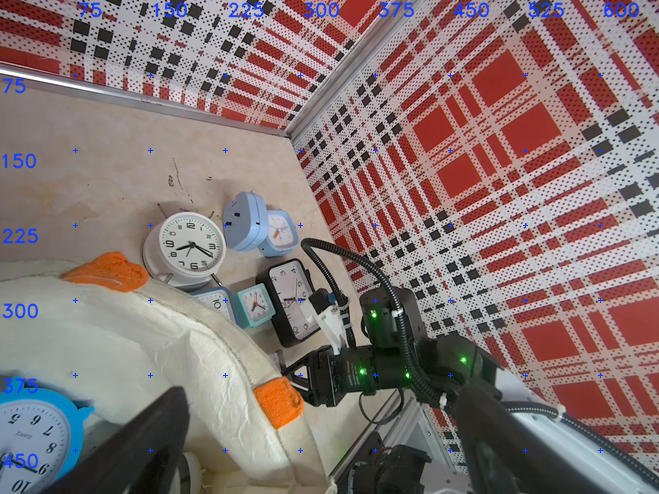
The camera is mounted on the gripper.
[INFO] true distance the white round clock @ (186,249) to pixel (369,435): 49.4 cm.
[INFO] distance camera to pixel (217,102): 65.9 cm.
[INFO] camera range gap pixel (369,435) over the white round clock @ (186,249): 15.1 cm.
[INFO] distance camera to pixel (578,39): 47.8 cm.
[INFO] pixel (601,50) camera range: 46.3 cm.
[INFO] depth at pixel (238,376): 25.2 cm.
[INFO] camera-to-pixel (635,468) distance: 29.1 cm.
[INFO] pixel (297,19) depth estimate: 56.3 cm.
